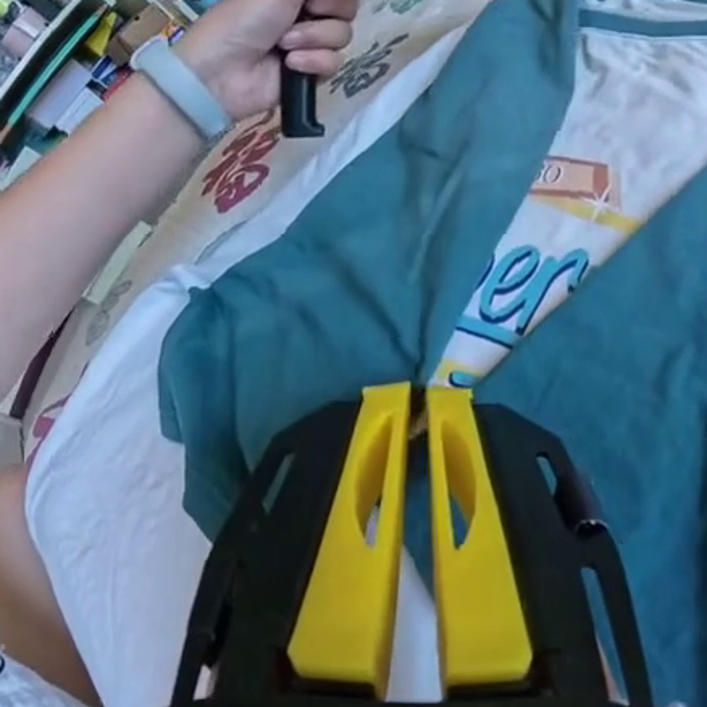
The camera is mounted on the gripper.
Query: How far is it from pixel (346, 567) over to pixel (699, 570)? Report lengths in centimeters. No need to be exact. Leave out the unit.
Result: 10
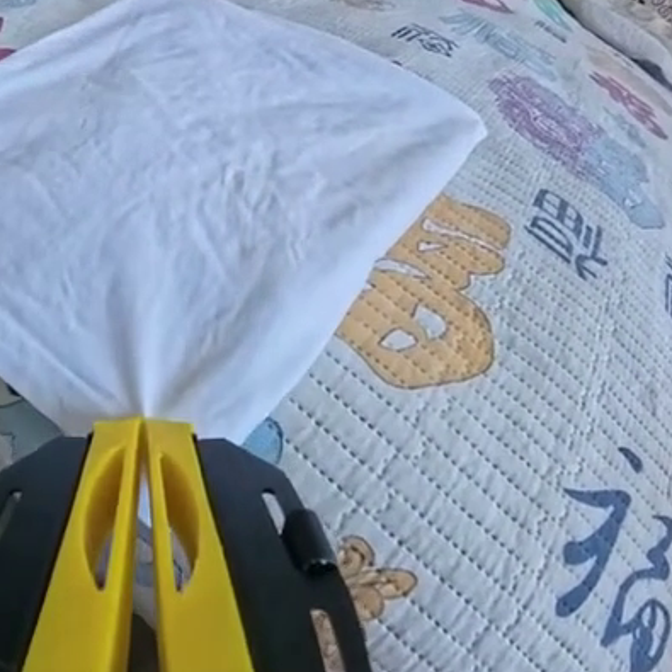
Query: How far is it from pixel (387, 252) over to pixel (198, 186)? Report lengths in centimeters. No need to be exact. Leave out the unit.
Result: 10
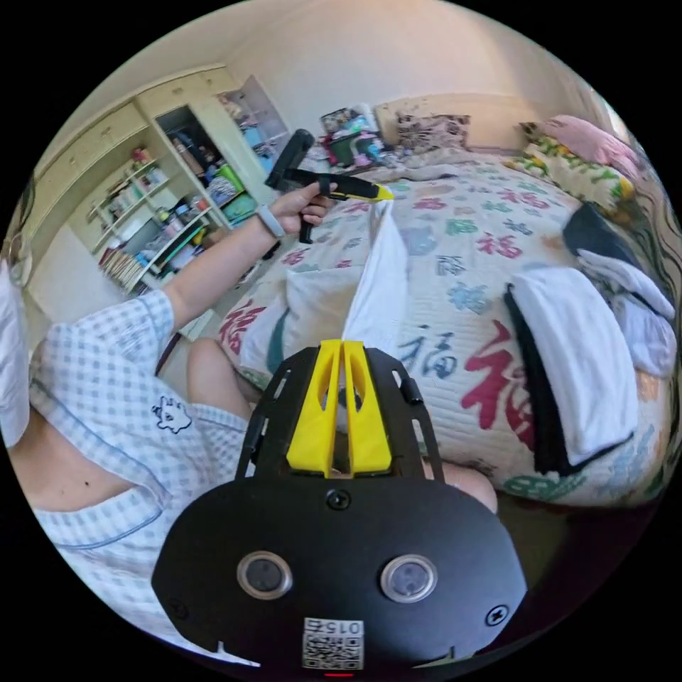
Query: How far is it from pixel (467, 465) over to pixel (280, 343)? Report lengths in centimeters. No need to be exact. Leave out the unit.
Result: 41
